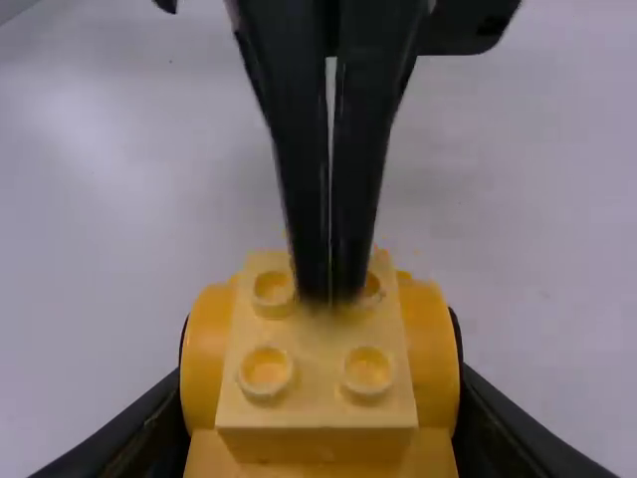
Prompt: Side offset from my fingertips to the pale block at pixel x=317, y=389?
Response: Just about 0.001 metres to the left.

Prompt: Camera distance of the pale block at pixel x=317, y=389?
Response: The depth is 0.065 metres.

